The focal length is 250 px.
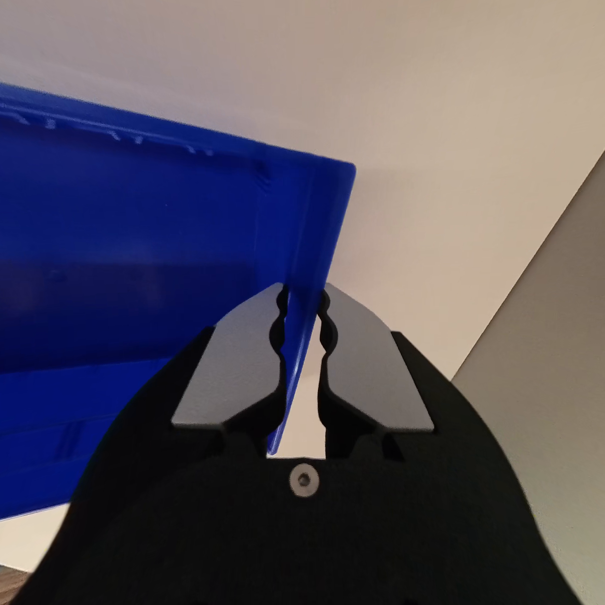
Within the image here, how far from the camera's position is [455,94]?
17.5cm

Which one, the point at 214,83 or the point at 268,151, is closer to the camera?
the point at 268,151

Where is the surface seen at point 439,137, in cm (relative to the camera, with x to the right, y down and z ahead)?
(10.3, -12.4, 19.0)

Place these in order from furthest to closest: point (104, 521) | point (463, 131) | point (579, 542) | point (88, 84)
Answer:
point (579, 542)
point (463, 131)
point (88, 84)
point (104, 521)

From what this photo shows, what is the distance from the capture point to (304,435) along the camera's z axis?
16.63 inches

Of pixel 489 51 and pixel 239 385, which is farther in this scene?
pixel 489 51

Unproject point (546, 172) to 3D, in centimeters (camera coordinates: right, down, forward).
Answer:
(23.0, -12.3, 23.9)

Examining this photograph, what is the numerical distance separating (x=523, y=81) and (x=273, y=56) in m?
0.183

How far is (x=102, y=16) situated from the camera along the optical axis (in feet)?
0.371

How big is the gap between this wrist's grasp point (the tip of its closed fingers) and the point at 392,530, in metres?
0.113

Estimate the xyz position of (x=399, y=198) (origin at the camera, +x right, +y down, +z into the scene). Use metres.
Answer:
(0.080, -0.087, 0.211)

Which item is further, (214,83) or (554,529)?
(554,529)

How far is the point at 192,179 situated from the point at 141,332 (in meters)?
0.126

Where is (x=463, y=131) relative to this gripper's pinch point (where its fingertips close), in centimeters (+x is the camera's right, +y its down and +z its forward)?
(12.3, -11.9, 5.0)

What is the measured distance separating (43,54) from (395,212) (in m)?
0.226

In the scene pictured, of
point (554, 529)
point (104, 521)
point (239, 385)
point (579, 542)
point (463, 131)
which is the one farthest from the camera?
point (554, 529)

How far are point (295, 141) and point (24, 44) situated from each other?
0.129 meters

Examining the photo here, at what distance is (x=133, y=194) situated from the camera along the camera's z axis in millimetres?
151

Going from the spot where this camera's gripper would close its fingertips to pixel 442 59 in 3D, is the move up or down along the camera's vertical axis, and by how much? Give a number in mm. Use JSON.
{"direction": "up", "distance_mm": 143}

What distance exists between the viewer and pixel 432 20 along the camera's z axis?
0.484ft

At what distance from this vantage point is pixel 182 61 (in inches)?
5.06

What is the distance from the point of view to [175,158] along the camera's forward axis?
0.147m

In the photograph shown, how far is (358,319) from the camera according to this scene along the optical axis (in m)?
0.097

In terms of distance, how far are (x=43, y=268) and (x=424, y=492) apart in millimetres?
221

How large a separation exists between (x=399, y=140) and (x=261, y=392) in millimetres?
199

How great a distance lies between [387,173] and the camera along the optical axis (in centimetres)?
19.5

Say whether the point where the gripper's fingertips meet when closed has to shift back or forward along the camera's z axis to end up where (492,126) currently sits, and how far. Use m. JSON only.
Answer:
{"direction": "forward", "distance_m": 0.053}
